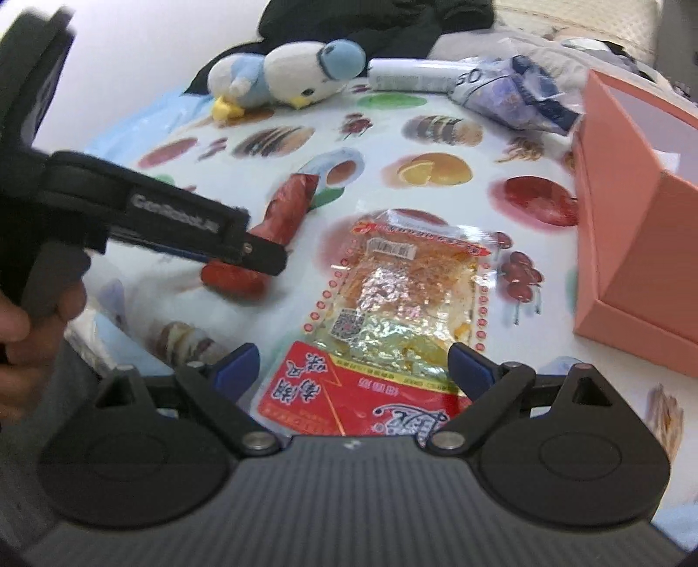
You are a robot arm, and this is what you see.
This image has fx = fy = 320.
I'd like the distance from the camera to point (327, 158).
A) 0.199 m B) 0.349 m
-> B
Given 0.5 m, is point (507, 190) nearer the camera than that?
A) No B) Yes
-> B
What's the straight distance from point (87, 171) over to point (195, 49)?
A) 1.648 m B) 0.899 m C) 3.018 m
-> A
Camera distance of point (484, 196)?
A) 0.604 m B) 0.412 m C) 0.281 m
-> C
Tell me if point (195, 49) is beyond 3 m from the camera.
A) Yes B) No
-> B
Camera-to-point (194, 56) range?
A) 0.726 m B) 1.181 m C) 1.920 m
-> B
